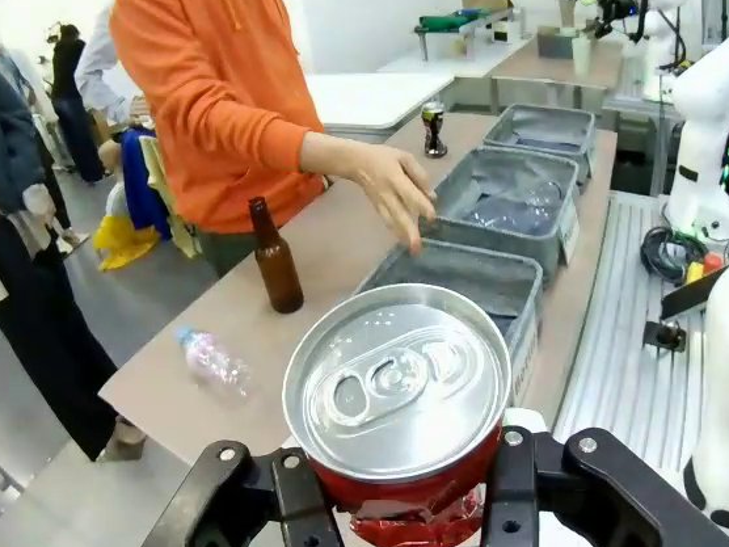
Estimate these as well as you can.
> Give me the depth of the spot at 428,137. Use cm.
110.6 cm
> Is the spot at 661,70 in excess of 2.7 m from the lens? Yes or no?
No
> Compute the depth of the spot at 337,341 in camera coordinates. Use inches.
4.3 in
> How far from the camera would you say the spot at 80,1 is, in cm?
251.1 cm
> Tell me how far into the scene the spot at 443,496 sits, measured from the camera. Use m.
0.093 m
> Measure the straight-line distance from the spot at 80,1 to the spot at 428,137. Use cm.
299.1 cm
